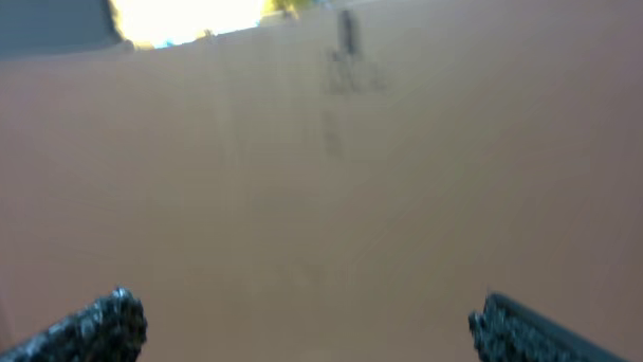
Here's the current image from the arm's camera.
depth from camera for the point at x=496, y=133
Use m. 0.533
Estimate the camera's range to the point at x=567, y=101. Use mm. 501
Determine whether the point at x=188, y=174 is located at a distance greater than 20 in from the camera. Yes.
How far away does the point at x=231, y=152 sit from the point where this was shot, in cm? 63.1
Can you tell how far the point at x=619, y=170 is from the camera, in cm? 51.0
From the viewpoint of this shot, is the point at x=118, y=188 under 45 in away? Yes.
